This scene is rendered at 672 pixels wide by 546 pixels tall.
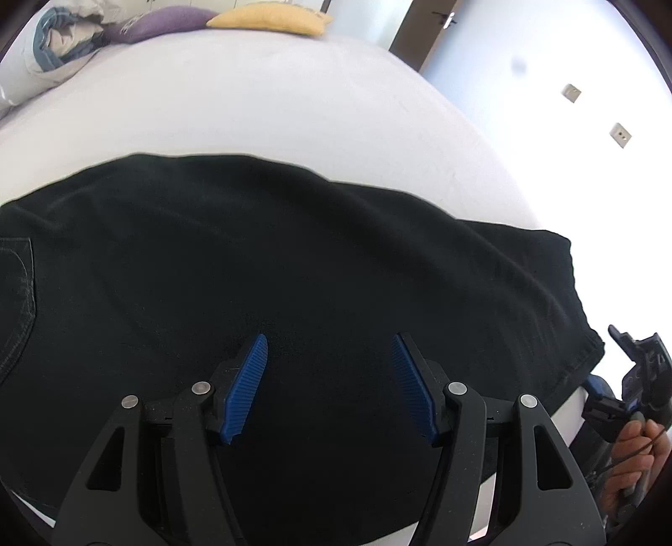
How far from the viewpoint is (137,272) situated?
0.144m

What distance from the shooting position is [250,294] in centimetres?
15.7

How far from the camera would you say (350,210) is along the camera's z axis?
0.634 ft

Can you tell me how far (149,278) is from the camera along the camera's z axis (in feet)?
0.477

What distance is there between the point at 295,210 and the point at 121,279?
0.453 ft

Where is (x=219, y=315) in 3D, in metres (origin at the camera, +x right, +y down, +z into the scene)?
(-0.065, 0.025, 0.146)

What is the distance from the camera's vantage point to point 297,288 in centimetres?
16.6

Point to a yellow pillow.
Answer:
[269,18]

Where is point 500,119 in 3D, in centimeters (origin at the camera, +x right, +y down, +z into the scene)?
(105.6, -95.6, 116.4)

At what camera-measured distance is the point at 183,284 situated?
0.493 feet

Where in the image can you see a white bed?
(273, 105)

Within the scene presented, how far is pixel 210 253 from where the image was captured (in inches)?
6.41

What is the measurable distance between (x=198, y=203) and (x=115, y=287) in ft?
0.286

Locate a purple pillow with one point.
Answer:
[159,21]

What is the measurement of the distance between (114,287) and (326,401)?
0.514 feet

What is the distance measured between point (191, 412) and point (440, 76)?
246.3cm

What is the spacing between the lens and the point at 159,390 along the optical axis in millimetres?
114

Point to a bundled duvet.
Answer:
(45, 45)

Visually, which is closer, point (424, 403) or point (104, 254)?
point (424, 403)

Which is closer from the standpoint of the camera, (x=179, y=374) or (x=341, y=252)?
(x=179, y=374)

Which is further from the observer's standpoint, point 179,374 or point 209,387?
point 179,374
